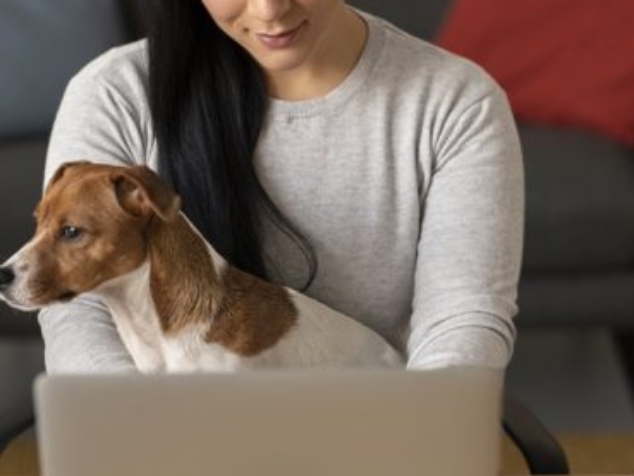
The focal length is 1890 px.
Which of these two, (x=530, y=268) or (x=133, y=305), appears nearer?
(x=133, y=305)

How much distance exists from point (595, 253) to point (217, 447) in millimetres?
2023

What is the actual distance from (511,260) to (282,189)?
223 mm

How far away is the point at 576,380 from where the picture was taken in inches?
140

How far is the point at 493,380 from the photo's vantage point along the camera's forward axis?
4.05 feet

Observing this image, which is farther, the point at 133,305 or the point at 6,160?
the point at 6,160

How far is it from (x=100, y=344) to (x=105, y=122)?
0.22m

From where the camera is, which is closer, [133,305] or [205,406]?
[205,406]

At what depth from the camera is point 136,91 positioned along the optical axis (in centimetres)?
180

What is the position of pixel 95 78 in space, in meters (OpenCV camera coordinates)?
(-0.21, -0.15, 1.81)

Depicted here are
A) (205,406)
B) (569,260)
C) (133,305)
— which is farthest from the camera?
(569,260)

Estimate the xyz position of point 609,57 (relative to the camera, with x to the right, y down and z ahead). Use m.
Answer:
(0.52, -0.32, 3.45)

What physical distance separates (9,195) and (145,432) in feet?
6.32

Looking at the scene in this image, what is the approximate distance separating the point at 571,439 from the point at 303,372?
2.06 metres

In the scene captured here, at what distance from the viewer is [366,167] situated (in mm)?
1784

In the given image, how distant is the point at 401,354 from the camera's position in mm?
1821

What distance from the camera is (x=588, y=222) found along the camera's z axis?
317 cm

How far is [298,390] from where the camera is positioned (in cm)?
123

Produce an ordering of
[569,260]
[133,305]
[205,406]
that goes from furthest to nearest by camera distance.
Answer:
[569,260], [133,305], [205,406]

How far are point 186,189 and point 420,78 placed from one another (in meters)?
0.25

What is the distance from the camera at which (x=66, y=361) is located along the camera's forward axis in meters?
1.73

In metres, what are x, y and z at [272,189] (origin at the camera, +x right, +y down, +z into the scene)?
(-0.04, -0.05, 1.79)

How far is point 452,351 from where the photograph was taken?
1.68m
